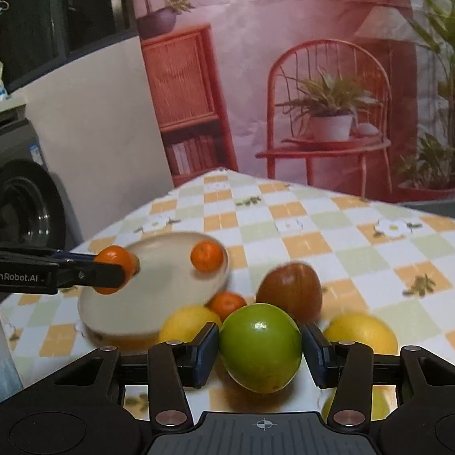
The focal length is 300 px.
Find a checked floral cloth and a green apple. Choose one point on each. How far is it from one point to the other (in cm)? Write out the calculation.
Checked floral cloth: pixel (396, 259), depth ~ 35.1 cm
Green apple: pixel (261, 347), depth ~ 12.8 cm
Difference across the image ~ 17.3 cm
Depth difference = 35.1 - 12.8 = 22.3 cm
Straight-line distance = sqrt(difference across the image**2 + depth difference**2) = sqrt(17.3**2 + 22.3**2) = 28.2 cm
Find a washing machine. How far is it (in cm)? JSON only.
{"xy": [11, 202], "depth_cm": 91.6}
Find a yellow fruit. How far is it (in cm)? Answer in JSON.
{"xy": [185, 323], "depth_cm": 23.4}
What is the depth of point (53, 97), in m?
0.929
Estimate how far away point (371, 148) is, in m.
0.920
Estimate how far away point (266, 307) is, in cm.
14.3
